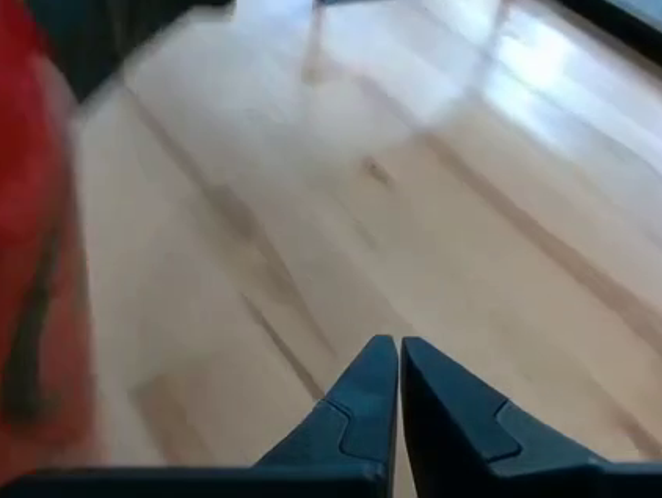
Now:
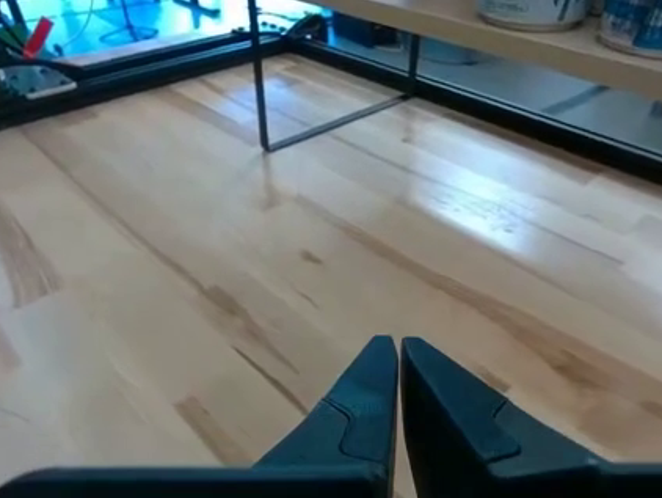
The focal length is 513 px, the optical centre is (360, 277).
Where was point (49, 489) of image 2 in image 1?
on the gripper
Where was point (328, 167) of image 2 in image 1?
[406, 44]
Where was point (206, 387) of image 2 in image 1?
[192, 361]
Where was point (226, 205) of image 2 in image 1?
[257, 63]
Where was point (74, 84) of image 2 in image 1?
out of view
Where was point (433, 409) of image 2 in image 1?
on the gripper
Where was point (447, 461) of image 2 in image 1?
on the gripper
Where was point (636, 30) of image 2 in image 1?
out of view
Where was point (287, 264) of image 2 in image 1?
[340, 175]
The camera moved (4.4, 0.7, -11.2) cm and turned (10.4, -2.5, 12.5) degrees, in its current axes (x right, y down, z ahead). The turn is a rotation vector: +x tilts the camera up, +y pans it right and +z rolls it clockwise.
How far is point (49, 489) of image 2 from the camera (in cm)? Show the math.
In image 1: it moves with the camera, so can't triangulate
Depth by eye ≈ 3.5 cm
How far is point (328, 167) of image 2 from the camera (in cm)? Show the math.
In image 1: (406, 44)
Lens distortion: small
Without the rotation = (406, 44) rotated by (-10.4, 2.5, -12.5) degrees = (386, 141)
Parallax in x = 386 - 328 = 58 px
Pixels from centre = 386 - 360 = 26 px
Depth = (focal length * move right - pixels from centre * move ahead) / parallax = (513 * 4.4 - 26 * (-11.2)) / 58 = (2257.2 - (-291.2)) / 58 = 2548.4 / 58 = 43.9 cm
